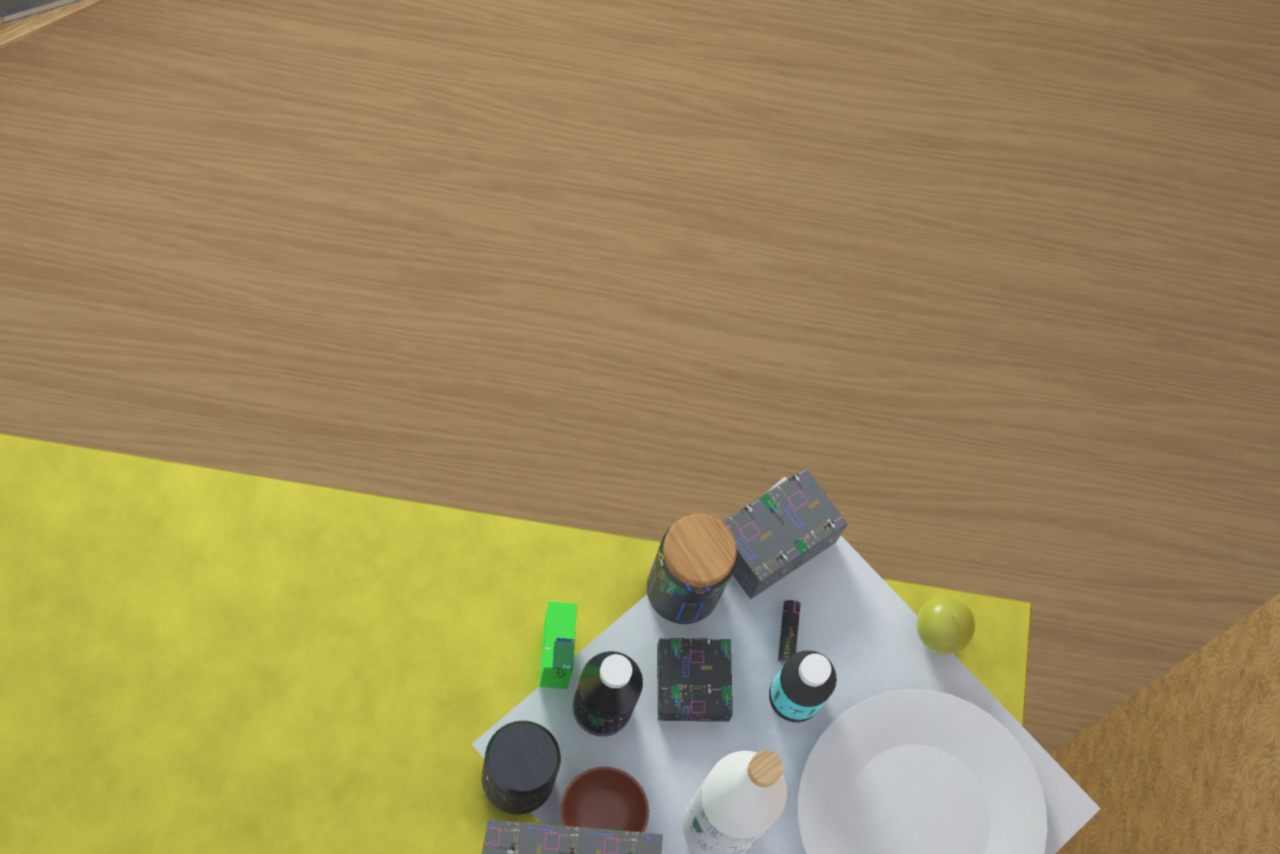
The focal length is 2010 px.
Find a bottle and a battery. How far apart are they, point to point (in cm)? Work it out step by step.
Bottle: pixel (736, 803), depth ≈ 184.6 cm
Battery: pixel (789, 630), depth ≈ 212.1 cm
Difference across the image ≈ 14.8 cm
Depth difference = 212.1 − 184.6 = 27.5 cm
Total distance = √(difference across the image² + depth difference²) = √(14.8² + 27.5²) = 31.2 cm
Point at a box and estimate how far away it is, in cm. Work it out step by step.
Location: (694, 679)
Opposite edges: (695, 638), (695, 720)
Size in the image = 720 − 638 = 82 px
True size ≈ 8.5 cm
Depth = focal length × true size ÷ size in the image = 2010 × 8.5 ÷ 82 = 208.4 cm
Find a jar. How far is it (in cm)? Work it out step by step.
Location: (691, 569)
Opposite edges: (657, 552), (725, 586)
Size in the image = √((725 − 657)² + (586 − 552)²) = 76 px
True size ≈ 7.7 cm
Depth = focal length × true size ÷ size in the image = 2010 × 7.7 ÷ 76 = 203.6 cm
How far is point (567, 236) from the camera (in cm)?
330.8
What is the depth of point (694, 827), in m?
1.983
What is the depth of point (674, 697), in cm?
207.1
